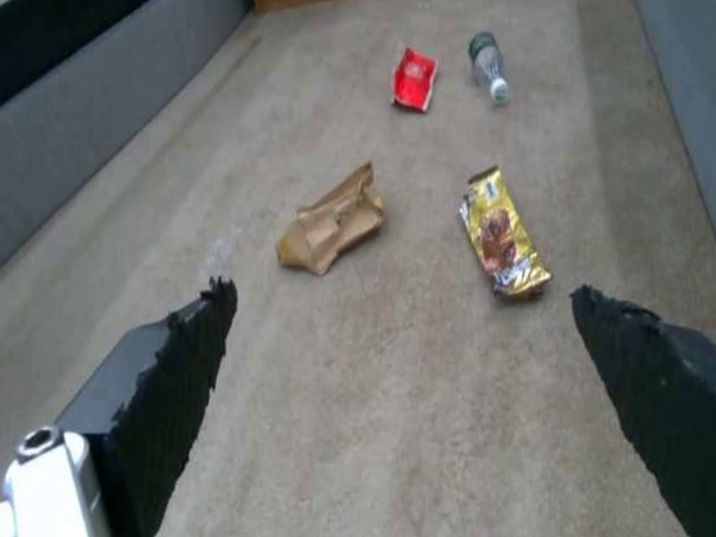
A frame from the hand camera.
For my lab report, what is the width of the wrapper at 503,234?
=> about 3.0 in
